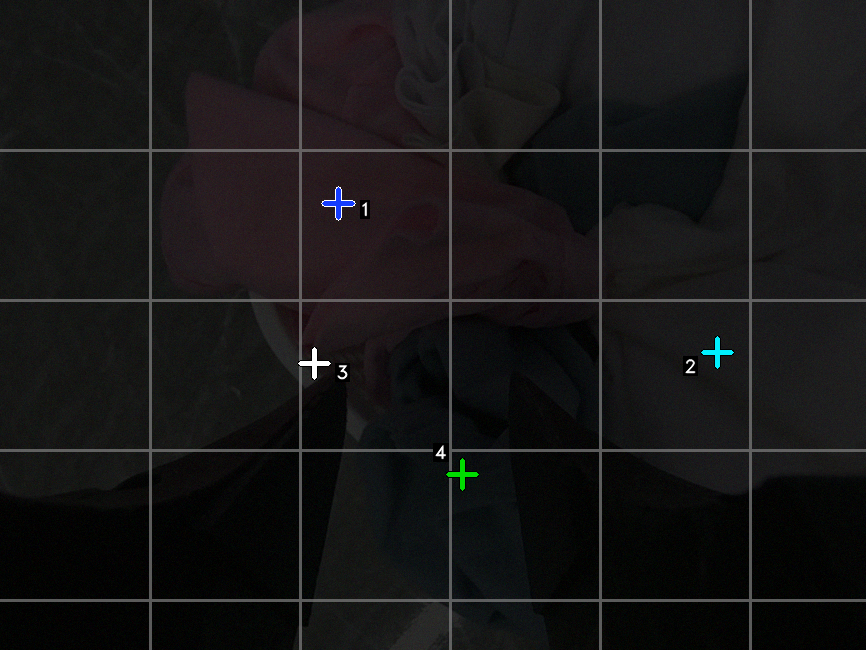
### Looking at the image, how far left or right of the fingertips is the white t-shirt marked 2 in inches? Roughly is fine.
4 inches to the right

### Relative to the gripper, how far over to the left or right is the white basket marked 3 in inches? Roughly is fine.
2 inches to the left

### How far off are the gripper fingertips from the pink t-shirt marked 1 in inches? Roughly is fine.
approx. 3 inches

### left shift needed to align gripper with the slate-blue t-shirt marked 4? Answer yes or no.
no

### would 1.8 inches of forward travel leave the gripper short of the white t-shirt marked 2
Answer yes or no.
no

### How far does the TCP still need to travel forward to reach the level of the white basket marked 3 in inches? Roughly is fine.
approx. 2 inches

